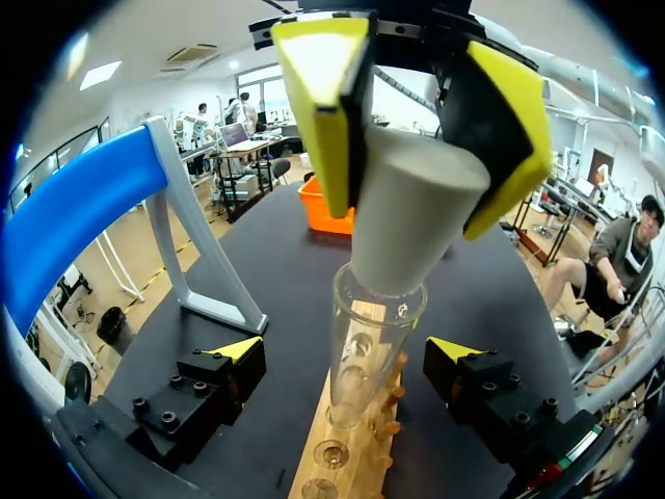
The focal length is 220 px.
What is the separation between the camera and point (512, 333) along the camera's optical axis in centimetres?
25.0

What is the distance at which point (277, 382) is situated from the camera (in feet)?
0.70

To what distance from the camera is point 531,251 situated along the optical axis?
1.72 meters

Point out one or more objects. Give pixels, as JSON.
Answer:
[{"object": "test tube", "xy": [365, 358]}, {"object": "stopper", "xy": [416, 225]}]

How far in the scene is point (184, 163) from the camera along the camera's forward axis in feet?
6.68

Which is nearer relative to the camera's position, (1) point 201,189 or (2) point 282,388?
(2) point 282,388

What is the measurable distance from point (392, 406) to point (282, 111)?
5937mm

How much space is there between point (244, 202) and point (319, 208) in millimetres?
2209

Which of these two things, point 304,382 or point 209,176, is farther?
point 209,176

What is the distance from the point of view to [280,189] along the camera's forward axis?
64.6 centimetres

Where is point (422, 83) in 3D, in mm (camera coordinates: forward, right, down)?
(3451, 1732, -3869)

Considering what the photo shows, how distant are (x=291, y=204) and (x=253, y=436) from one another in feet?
1.70

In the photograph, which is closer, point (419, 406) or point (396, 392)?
point (396, 392)

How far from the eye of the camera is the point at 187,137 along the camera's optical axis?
2.04m

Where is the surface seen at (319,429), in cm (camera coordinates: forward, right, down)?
(16.3, -2.3, 16.1)

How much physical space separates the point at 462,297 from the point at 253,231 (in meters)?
0.43

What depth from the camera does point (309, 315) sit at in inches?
11.45

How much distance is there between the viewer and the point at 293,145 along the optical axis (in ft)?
14.82
